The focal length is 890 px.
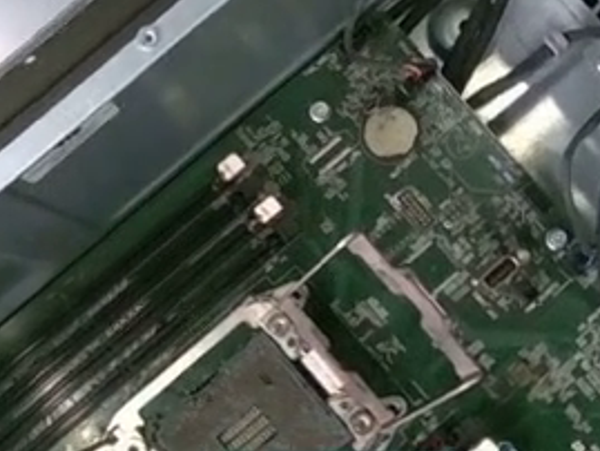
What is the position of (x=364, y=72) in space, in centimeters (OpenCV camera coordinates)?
(2.4, -5.8, 33.8)

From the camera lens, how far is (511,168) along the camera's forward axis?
336 millimetres

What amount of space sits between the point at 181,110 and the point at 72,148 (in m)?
0.05

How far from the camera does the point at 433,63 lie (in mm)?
322

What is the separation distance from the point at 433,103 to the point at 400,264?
62 millimetres

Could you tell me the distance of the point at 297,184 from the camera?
0.34 metres

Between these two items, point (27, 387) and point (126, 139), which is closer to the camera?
point (126, 139)

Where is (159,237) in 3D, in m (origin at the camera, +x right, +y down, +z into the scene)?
(-0.053, 0.005, 0.330)

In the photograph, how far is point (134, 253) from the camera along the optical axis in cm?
33.1

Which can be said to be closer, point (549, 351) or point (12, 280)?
point (12, 280)

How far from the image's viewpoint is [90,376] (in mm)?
327

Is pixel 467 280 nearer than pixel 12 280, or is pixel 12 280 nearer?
pixel 12 280

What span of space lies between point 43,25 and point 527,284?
21.8 centimetres

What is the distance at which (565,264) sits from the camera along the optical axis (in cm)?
33.2

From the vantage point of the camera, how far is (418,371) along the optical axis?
329mm

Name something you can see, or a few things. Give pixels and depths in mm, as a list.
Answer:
- cpu cover (415, 298): 329 mm

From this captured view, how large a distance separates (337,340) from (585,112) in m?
0.13

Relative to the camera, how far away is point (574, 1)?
35.1 cm
